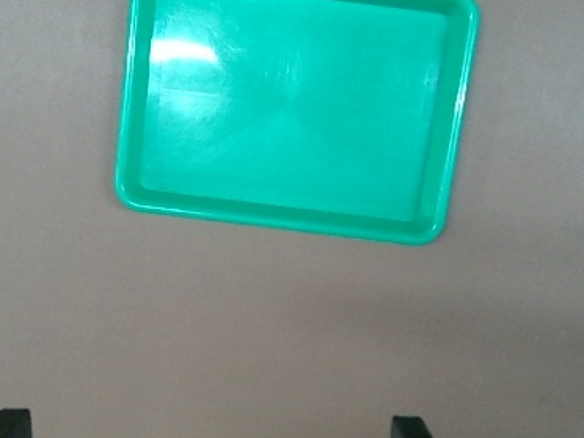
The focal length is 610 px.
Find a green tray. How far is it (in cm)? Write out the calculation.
Location: (295, 96)
Edge pixels: (127, 78), (460, 119)
Apparent span = √((460 - 127)² + (119 - 78)²) = 336 px
True span ≈ 33.4 cm
Depth = focal length × true span / apparent span = 610 × 33.4 / 336 = 60.6 cm
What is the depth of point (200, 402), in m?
0.678
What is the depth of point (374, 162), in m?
0.632
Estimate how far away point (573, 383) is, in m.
0.669
